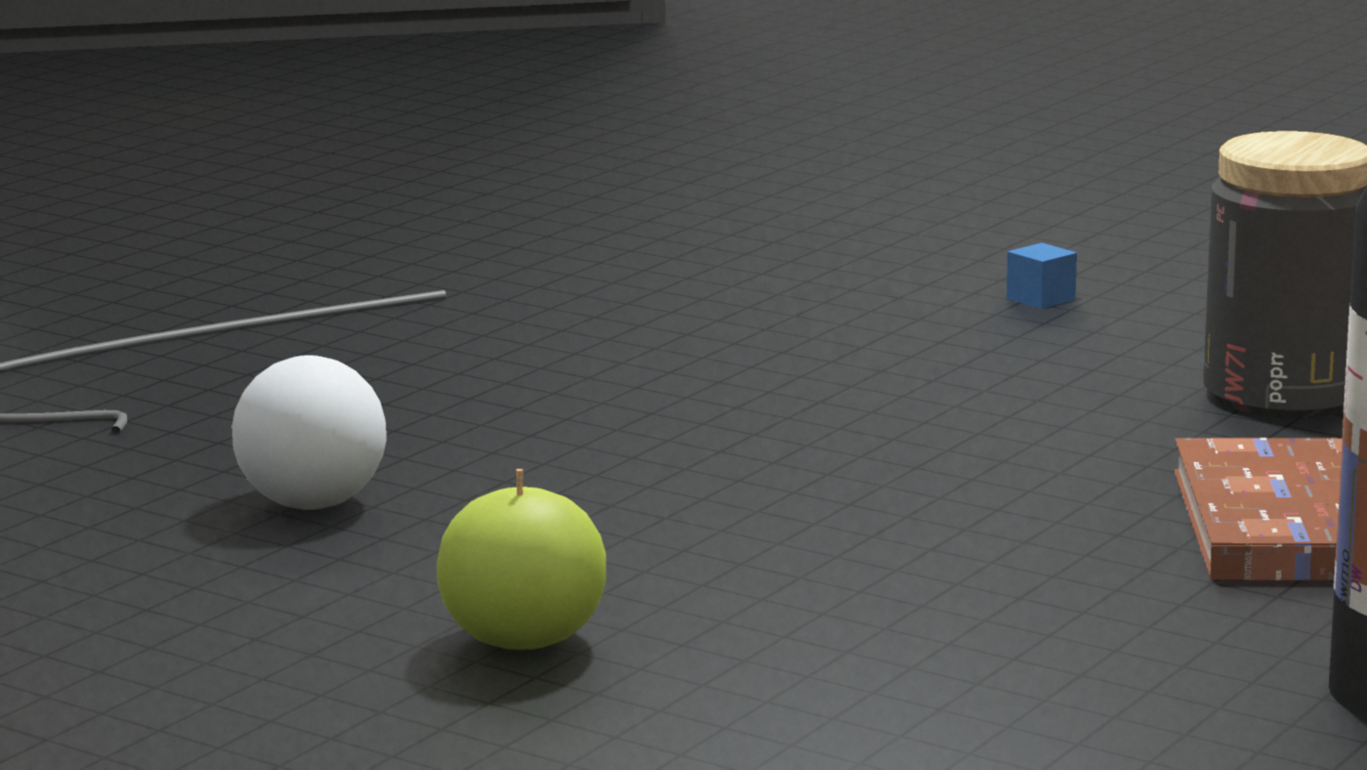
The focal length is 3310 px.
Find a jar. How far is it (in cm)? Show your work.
Position in the image: (1282, 272)
Opposite edges: (1265, 416), (1294, 132)
Size in pixels = √((1294 - 1265)² + (416 - 132)²) = 285 px
True size ≈ 13.5 cm
Depth = focal length · true size / size in pixels = 3310 · 13.5 / 285 = 156.8 cm
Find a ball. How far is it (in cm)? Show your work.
Position in the image: (309, 432)
Opposite edges: (274, 501), (343, 363)
Size in pixels = √((343 - 274)² + (501 - 363)²) = 154 px
True size ≈ 6.6 cm
Depth = focal length · true size / size in pixels = 3310 · 6.6 / 154 = 141.9 cm
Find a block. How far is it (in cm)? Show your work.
Position in the image: (1041, 276)
Opposite edges: (1007, 276), (1075, 276)
Size in pixels = 1075 - 1007 = 68 px
True size ≈ 3.6 cm
Depth = focal length · true size / size in pixels = 3310 · 3.6 / 68 = 175.2 cm
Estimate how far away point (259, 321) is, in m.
1.71
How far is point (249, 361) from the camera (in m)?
1.65
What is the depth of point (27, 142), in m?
2.10
